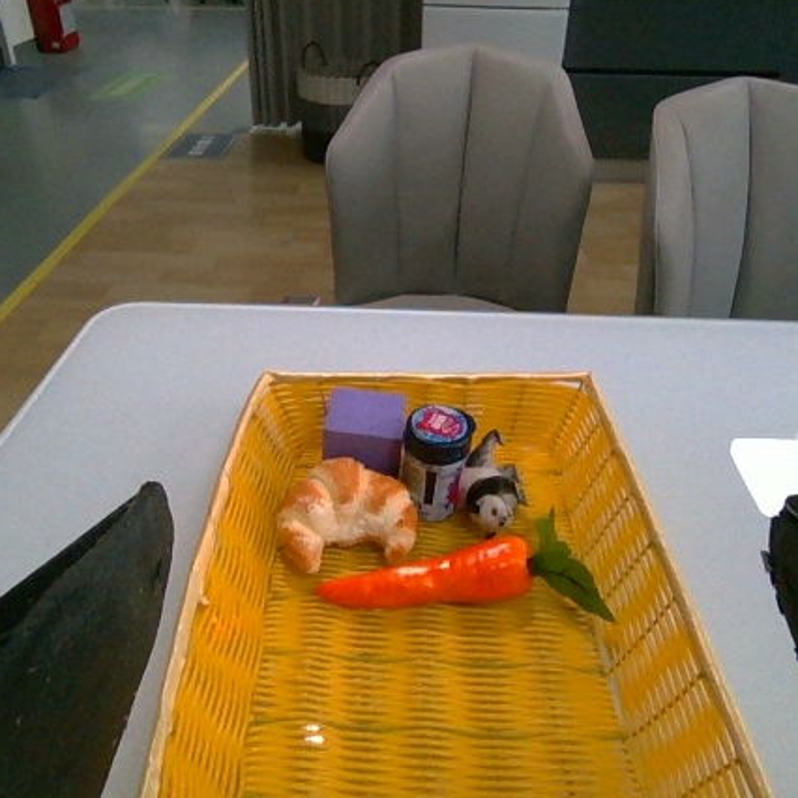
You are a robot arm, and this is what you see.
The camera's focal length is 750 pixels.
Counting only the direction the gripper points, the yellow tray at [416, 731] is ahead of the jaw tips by 7.0 inches.
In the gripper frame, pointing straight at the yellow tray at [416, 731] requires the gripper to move down.
